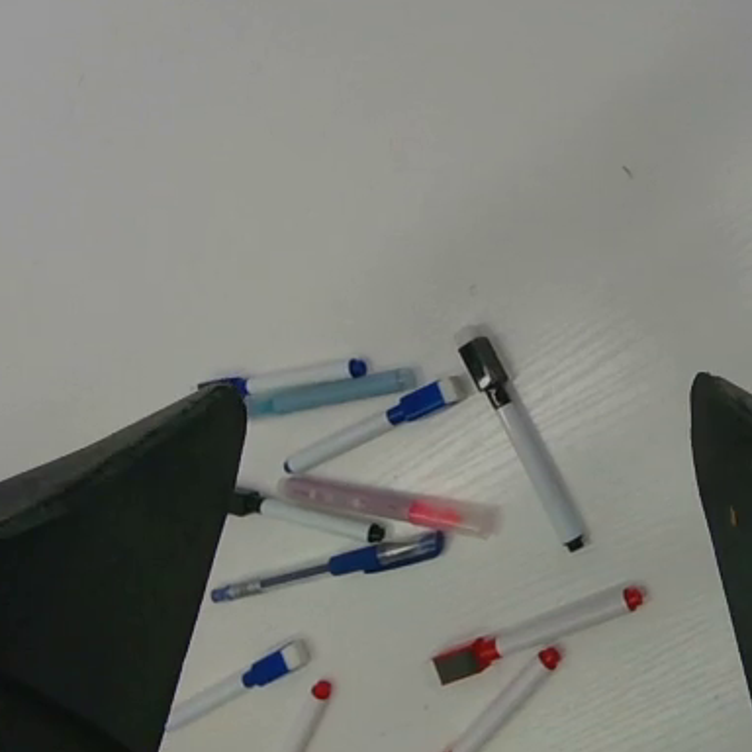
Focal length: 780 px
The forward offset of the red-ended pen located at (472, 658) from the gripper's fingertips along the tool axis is two centimetres.
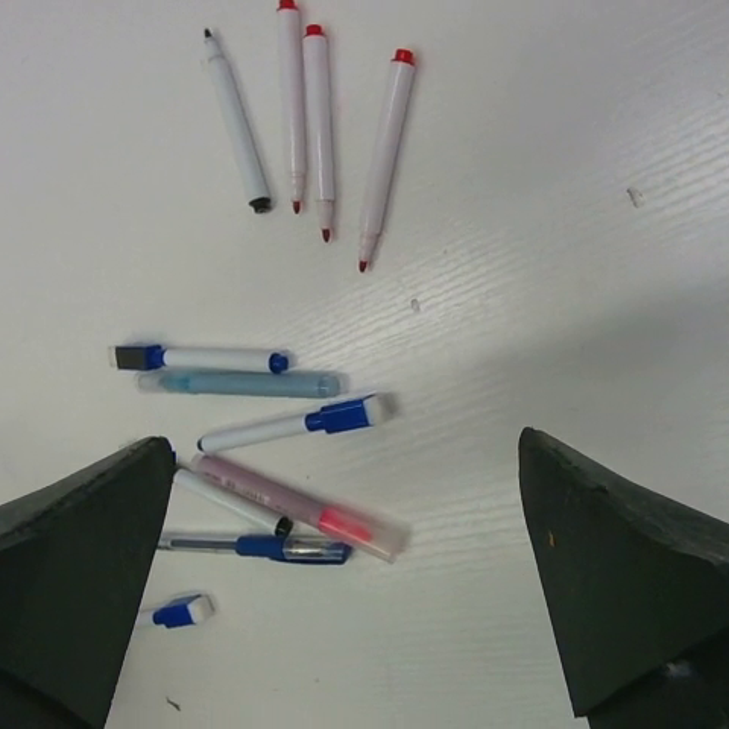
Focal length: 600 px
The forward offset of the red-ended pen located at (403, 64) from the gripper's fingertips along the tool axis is sixteen centimetres.
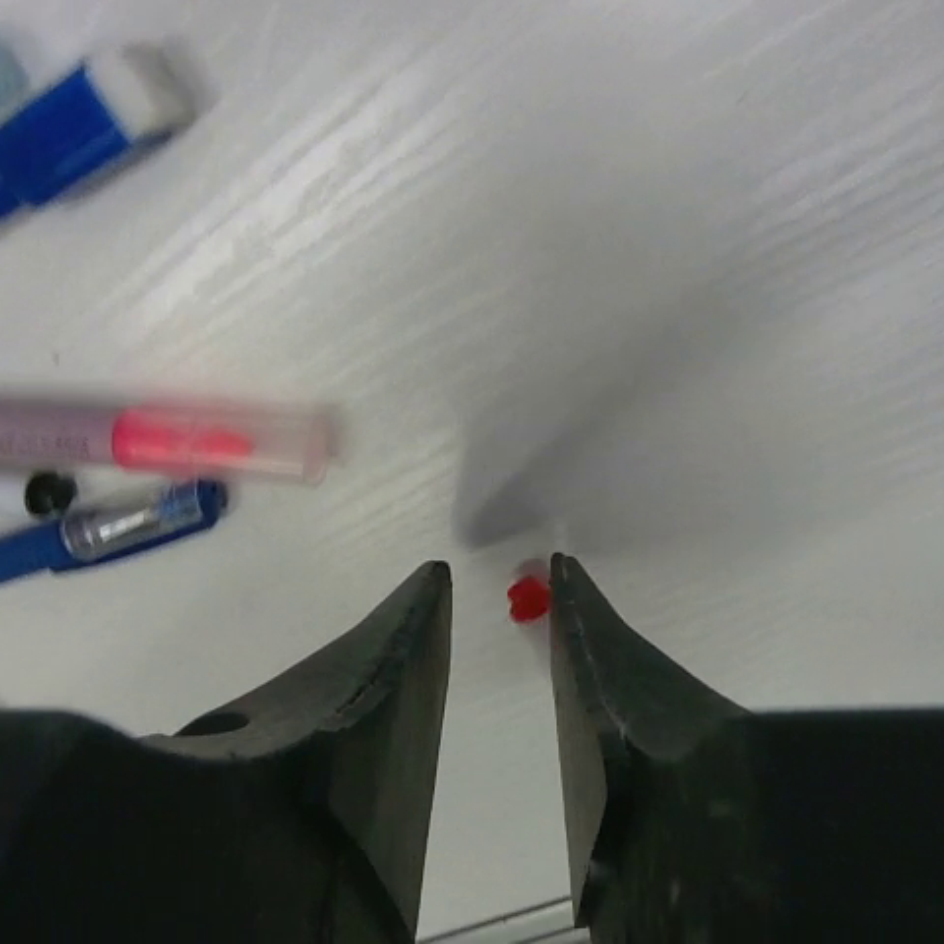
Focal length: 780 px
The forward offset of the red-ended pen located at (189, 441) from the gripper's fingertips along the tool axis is two centimetres.
